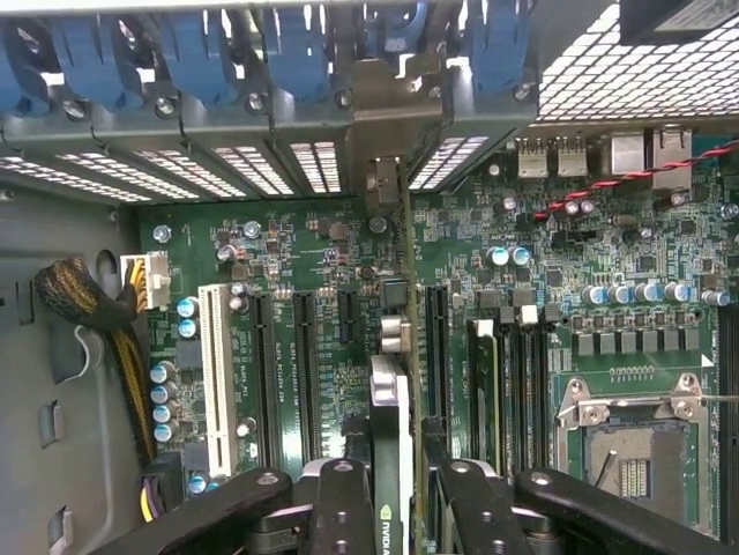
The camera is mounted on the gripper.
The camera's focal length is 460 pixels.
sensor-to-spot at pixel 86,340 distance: 16.6 cm
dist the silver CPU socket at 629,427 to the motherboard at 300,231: 18.4 cm
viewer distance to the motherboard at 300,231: 21.2 cm
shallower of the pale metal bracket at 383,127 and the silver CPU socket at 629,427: the pale metal bracket
